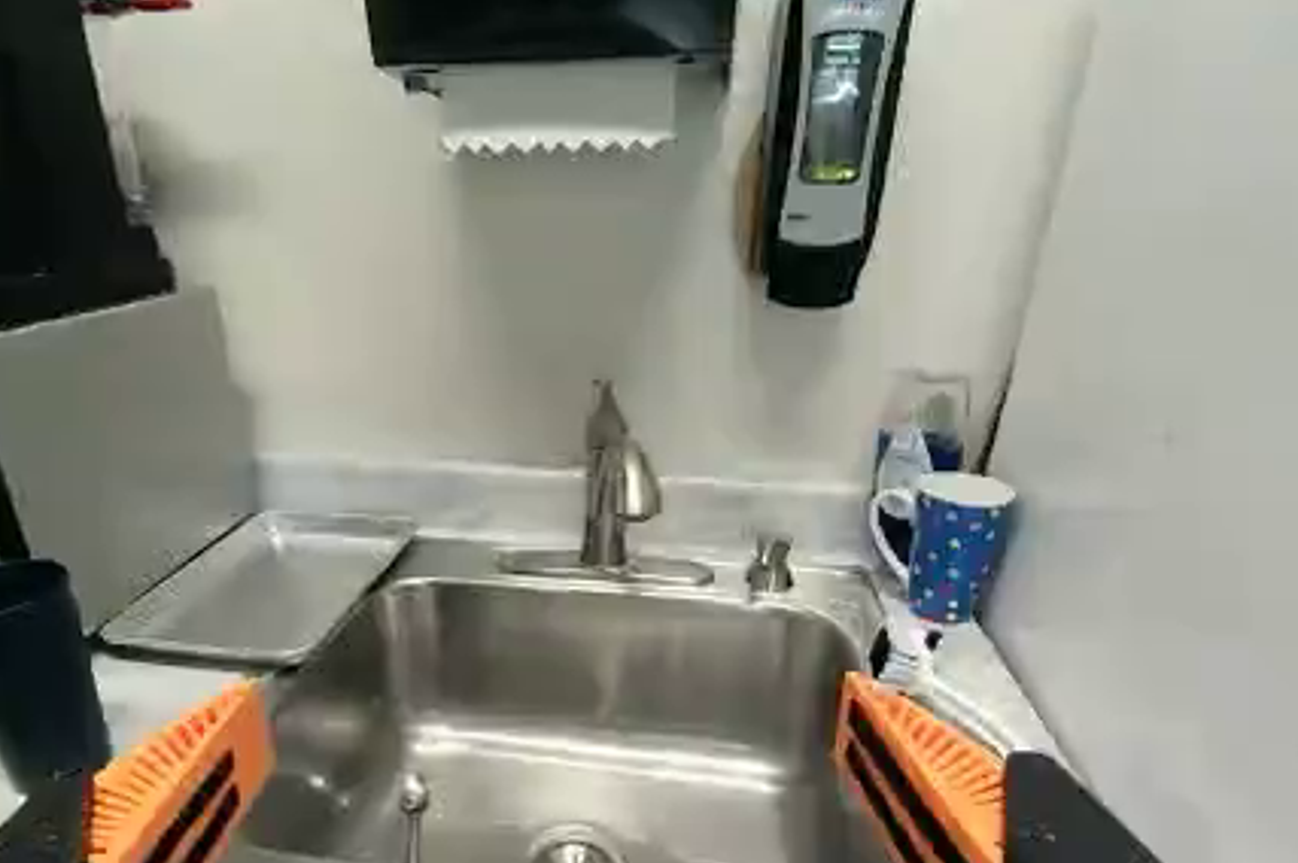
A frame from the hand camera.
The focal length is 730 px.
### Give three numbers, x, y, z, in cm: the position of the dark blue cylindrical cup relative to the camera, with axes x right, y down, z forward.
[-37.7, 6.2, 50.1]

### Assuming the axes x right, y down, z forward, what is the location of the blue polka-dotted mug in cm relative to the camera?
[40.2, -2.2, 70.4]

